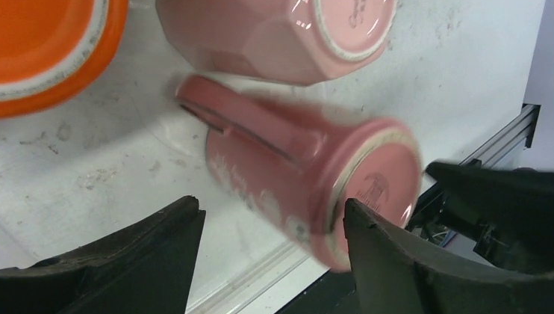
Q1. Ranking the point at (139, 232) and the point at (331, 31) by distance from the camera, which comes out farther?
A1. The point at (331, 31) is the more distant one.

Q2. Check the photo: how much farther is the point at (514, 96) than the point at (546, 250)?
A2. Approximately 0.347 m.

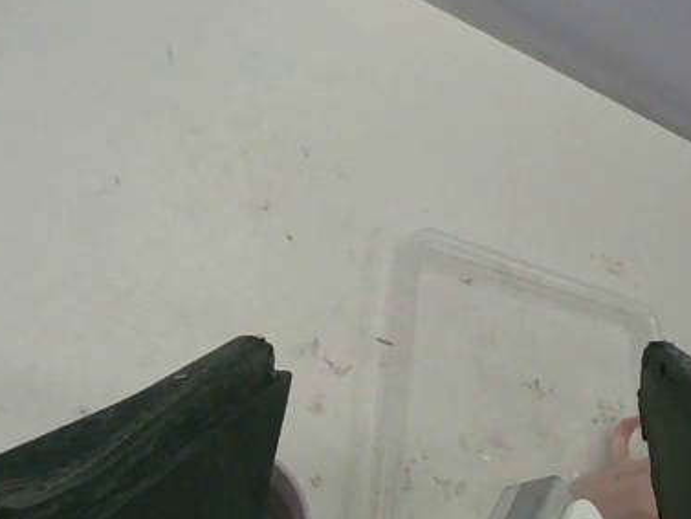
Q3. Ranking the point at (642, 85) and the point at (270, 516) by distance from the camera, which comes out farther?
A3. The point at (642, 85) is the more distant one.

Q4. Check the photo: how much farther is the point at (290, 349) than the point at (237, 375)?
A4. Approximately 0.399 m.

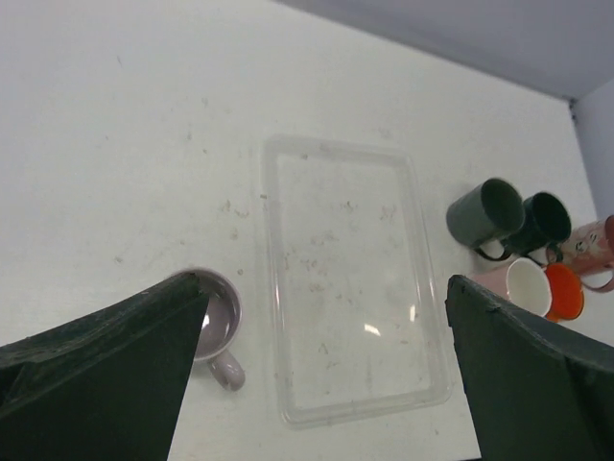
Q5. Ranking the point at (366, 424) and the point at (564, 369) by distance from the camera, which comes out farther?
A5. The point at (366, 424) is the more distant one.

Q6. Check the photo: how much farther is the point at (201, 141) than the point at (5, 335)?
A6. Approximately 0.141 m.

